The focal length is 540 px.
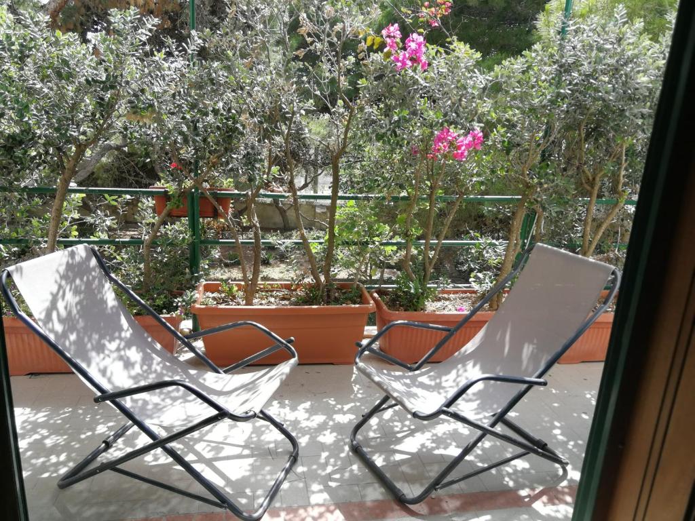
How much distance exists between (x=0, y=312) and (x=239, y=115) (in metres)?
2.12

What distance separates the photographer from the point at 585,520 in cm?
123

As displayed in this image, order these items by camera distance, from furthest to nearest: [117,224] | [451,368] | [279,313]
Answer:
[117,224]
[279,313]
[451,368]

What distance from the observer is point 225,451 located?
2.54 metres

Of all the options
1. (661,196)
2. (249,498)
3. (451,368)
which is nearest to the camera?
(661,196)

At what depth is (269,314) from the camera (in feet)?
10.7

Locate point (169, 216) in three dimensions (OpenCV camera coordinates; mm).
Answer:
(-1259, -309, 3787)

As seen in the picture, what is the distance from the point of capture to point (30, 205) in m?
3.35

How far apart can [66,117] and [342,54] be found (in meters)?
1.76

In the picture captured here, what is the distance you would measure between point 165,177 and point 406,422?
2166 mm

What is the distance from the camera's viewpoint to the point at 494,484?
2.37 meters

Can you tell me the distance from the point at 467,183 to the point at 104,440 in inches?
101

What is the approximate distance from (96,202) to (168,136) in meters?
1.64

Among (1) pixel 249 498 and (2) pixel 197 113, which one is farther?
(2) pixel 197 113

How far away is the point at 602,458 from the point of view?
1149 mm

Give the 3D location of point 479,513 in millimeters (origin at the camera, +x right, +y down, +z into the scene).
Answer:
(537, 1028, 2180)

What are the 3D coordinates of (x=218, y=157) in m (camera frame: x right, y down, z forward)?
(-0.77, -0.62, 3.22)

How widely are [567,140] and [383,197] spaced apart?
4.01 feet

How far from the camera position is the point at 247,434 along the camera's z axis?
268cm

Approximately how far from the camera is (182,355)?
354 cm

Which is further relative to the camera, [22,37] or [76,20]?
[76,20]

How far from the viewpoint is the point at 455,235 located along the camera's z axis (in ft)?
20.0
